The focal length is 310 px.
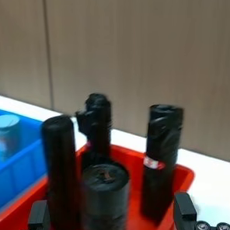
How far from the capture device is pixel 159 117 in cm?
39.0

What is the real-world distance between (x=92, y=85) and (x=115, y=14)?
164 millimetres

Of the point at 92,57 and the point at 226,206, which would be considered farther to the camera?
the point at 92,57

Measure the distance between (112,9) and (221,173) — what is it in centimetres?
36.5

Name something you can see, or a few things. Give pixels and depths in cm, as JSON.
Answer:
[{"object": "cotton swab jar", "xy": [4, 134], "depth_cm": 51.8}]

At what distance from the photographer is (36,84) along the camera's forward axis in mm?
755

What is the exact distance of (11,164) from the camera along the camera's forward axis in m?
0.448

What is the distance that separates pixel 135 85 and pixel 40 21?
0.263 metres

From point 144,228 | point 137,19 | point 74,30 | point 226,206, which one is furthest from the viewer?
point 74,30

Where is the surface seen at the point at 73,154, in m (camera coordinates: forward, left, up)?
(0.372, 0.051, -0.048)

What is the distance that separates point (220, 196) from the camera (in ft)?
1.633

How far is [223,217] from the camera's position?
0.457 metres

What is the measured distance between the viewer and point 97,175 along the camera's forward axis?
0.275m

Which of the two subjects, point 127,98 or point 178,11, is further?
point 127,98

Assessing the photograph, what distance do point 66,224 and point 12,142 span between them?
199 mm

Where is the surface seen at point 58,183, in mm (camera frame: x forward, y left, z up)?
(375, 69, -84)

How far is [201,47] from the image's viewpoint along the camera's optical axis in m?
0.526

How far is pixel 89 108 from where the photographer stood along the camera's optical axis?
0.433 meters
